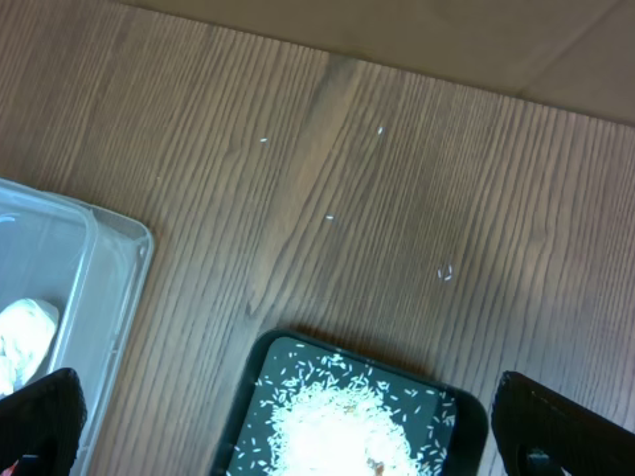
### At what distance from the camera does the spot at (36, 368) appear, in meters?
0.340 m.

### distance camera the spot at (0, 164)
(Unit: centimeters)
39.8 cm.

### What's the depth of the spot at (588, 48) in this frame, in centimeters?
32.8 cm.

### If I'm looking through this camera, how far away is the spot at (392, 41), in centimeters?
37.8 cm.

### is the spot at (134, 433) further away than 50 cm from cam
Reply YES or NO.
NO.

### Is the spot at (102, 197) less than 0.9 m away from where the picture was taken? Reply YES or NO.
YES.

